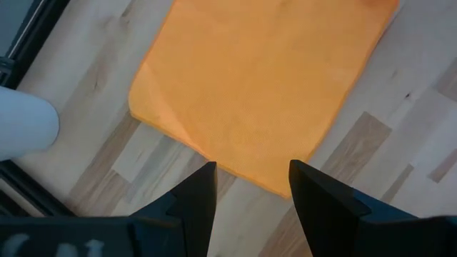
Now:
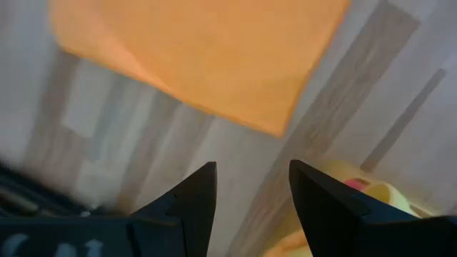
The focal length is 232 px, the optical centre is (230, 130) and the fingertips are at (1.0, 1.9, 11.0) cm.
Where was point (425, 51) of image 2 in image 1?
[397, 150]
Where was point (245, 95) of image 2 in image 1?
[262, 163]
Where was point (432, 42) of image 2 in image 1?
[402, 145]
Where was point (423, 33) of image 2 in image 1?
[395, 137]
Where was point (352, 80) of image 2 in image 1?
[344, 164]
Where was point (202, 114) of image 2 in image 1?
[226, 175]
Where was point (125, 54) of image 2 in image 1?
[175, 124]
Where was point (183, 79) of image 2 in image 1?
[215, 147]
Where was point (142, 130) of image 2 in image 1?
[174, 183]
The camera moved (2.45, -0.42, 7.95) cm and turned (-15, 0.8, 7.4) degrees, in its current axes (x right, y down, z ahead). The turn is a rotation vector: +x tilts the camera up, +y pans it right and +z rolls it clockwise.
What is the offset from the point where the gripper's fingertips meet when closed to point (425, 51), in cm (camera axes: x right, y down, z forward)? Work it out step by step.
Match in image 1: (397, 150)
Lens distortion: small
Corrected for the turn = (397, 150) rotated by (15, -0.8, -7.4) degrees = (393, 67)
Shift in x = 393 - 425 = -32 px
Pixels from centre = 393 - 230 = 163 px
Depth = (focal length · move right - pixels from centre · move ahead) / shift = (232 · 2.45 - 163 · 7.95) / (-32) = (568.4 - 1295.85) / (-32) = -727.45 / (-32) = 22.7 cm
Right of the camera ≈ 19.3 cm
Down from the camera ≈ -7.8 cm
From the fingertips = (right, down, depth) - fingertips = (19.3, -7.8, 22.7) - (1.0, 1.9, 11.0) = (18.3, -9.7, 11.7) cm
Would closing now pinch that exact spot? no
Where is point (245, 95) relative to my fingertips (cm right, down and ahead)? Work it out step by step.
Match in image 1: (262, 163)
Lens distortion: small, but there's too little parallax to triangulate reliably
Depth ≈ 26.3 cm
Right of the camera = (x - centre x) · depth / focal length = (245 - 230) · 26.3 / 232 = 1.7 cm
Down from the camera = (y - centre y) · depth / focal length = (95 - 130) · 26.3 / 232 = -4.0 cm
From the fingertips = (right, down, depth) - fingertips = (1.7, -4.0, 26.3) - (1.0, 1.9, 11.0) = (0.7, -5.9, 15.3) cm
Would closing now pinch that exact spot? no
